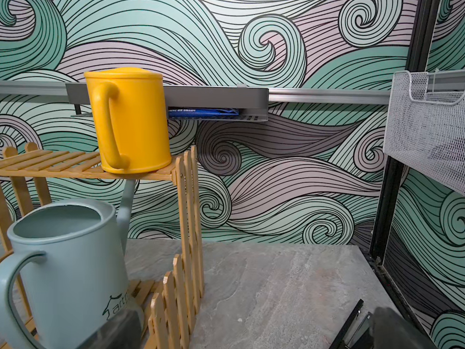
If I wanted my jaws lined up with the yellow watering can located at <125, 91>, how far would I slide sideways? Should be 154 millimeters to the left.
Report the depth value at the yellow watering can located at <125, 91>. Estimated at 294 millimeters.
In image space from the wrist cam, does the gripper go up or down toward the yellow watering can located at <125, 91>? Looks like up.
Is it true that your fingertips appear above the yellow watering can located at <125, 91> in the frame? No.
